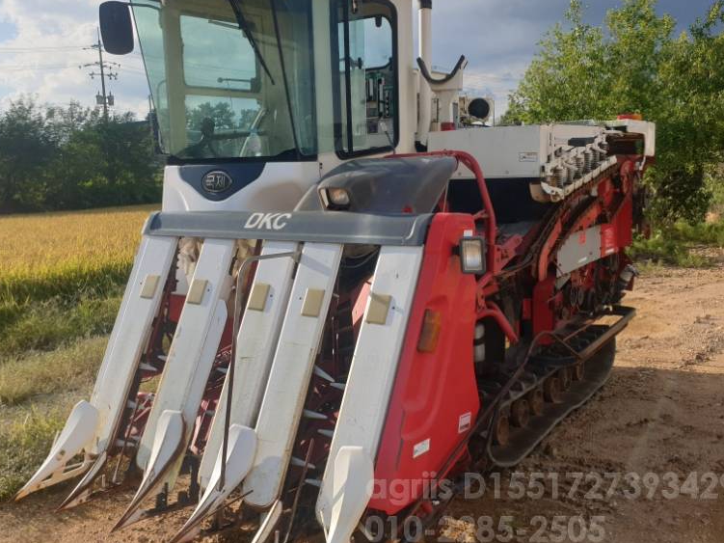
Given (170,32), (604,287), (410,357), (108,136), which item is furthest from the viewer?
(108,136)

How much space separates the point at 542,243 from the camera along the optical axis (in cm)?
442

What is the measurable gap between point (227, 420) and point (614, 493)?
2.34 meters

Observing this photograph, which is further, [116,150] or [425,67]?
[116,150]

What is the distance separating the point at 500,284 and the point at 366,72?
1.54 meters

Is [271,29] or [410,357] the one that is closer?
[410,357]

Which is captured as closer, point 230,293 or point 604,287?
point 230,293

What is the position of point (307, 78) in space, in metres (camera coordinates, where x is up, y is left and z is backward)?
(1.07, 0.31, -3.89)

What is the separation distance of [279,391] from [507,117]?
11.6m

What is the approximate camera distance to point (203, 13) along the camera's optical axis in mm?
4115

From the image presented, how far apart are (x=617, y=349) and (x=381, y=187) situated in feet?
13.6

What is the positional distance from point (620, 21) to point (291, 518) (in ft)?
37.2

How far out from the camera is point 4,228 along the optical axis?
21.1 metres

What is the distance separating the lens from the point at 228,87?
4.15 meters

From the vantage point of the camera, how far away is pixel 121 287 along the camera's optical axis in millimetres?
9358

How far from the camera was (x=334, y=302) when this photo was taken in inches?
128

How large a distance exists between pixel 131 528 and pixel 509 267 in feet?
8.15

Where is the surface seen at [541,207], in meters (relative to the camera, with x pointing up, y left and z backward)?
(0.42, -1.18, -4.64)

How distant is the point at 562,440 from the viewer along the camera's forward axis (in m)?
4.64

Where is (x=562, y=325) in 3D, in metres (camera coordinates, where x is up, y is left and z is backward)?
(-0.39, -1.46, -5.16)

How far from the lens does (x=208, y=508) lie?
9.10 ft

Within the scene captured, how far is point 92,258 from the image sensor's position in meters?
10.4

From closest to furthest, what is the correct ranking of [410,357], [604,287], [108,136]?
[410,357], [604,287], [108,136]
